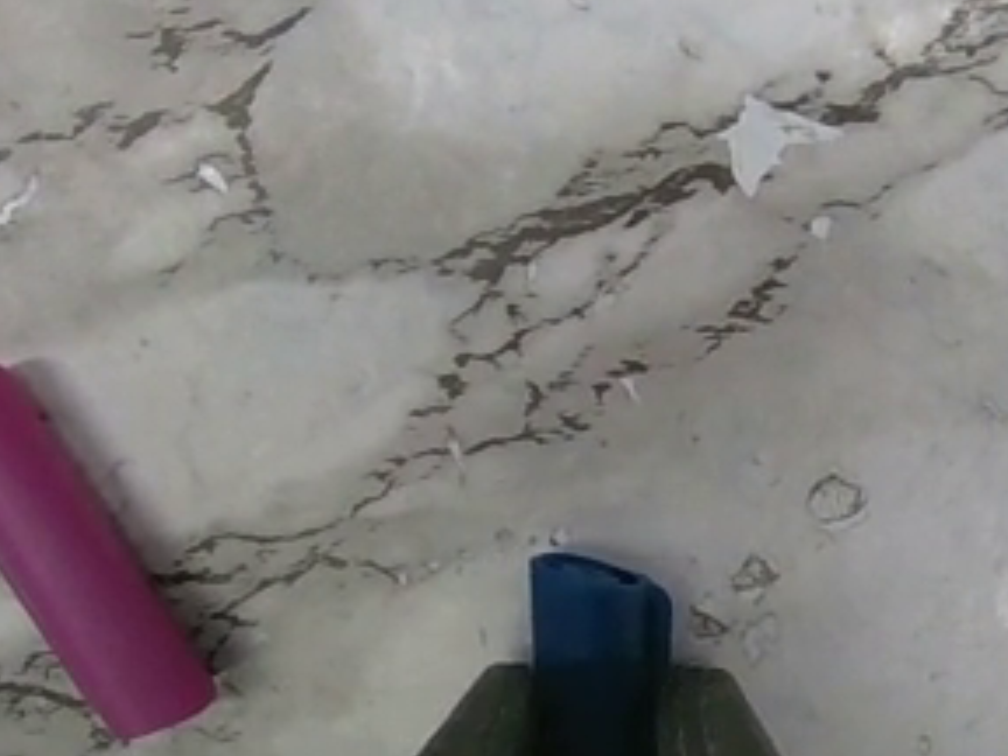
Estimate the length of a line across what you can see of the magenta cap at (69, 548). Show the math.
True span: about 1.2 cm
Endpoints: (13, 586), (110, 522)
Span in pixels = sqrt((110 - 13)^2 + (586 - 522)^2) = 116 px
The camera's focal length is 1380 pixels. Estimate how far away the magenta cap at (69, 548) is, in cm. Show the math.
Distance from the camera = focal length * true span / span in pixels = 1380 * 1.2 / 116 = 14.3 cm
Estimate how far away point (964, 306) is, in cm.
14.0
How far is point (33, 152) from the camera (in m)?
0.141
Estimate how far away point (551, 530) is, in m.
0.148
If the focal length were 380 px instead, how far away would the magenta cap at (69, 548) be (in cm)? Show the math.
Distance from the camera = focal length * true span / span in pixels = 380 * 1.2 / 116 = 3.9 cm
